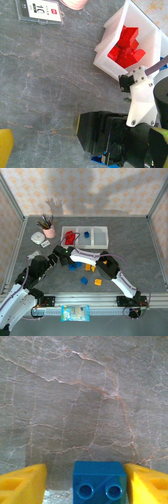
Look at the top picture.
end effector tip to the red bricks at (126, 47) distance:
301 mm
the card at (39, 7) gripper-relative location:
82 mm left, then 92 mm up, then 242 mm forward
